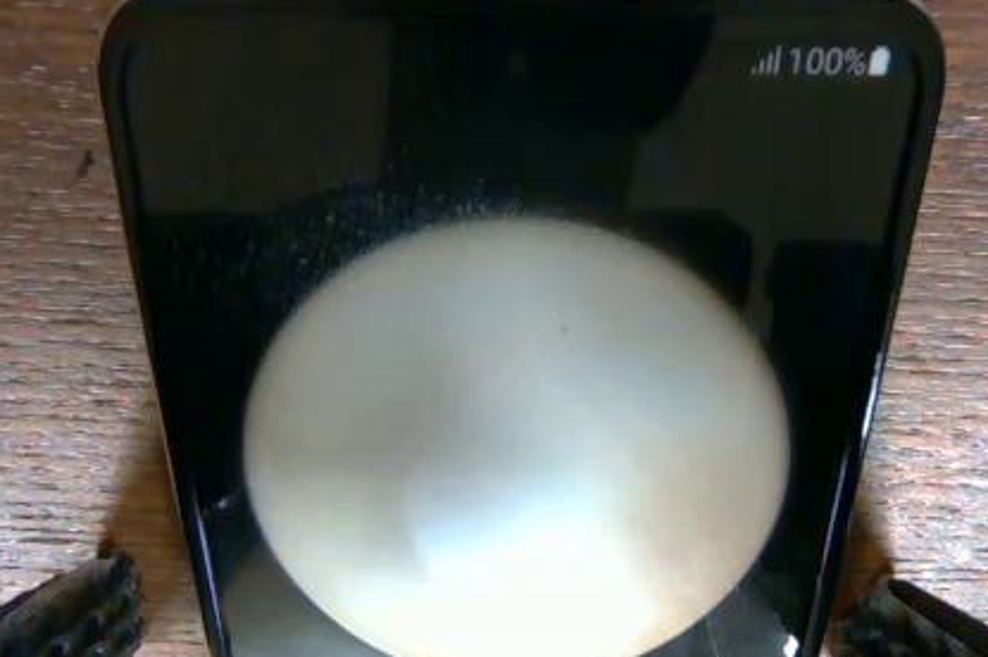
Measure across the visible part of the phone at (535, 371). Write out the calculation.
True size ≈ 7.4 cm
Edges: (154, 369), (880, 374)
Size in the image = √((880 - 154)² + (374 - 369)²) = 726 px
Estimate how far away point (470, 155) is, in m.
0.069
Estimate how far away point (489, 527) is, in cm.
7.8
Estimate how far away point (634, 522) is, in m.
0.078
